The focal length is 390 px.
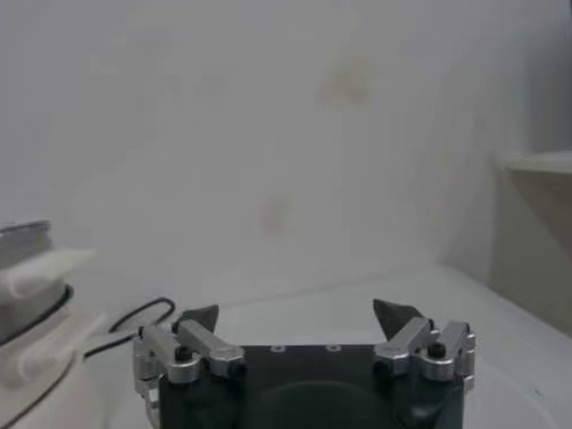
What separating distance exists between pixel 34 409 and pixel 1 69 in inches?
20.12

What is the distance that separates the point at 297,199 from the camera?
24.89 inches

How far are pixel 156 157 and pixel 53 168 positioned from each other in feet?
0.541

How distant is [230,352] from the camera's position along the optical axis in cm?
14.8

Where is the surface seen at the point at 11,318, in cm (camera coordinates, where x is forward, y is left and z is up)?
(28.9, 21.3, -8.1)

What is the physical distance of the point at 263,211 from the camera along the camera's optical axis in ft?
2.070

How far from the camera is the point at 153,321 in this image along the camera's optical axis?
2.110ft

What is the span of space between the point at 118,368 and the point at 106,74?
0.430 m

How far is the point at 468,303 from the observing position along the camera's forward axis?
516mm

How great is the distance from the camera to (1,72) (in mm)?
567

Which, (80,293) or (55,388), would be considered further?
(80,293)

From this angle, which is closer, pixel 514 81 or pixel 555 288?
pixel 514 81

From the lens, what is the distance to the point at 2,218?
0.607m

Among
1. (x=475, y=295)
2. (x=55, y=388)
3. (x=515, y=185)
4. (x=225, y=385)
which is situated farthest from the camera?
(x=515, y=185)

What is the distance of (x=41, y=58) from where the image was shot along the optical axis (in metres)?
0.568

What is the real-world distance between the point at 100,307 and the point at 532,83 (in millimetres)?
809

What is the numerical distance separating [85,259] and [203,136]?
316 millimetres

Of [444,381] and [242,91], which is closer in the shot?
[444,381]

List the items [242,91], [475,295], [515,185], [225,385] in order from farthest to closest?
[515,185] → [242,91] → [475,295] → [225,385]

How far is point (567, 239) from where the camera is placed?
0.685 meters

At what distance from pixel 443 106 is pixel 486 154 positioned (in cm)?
11.2

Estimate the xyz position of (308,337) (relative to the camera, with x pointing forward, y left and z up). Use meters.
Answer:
(0.501, -0.029, -0.161)

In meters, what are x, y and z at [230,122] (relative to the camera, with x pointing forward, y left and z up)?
(0.604, 0.088, 0.143)
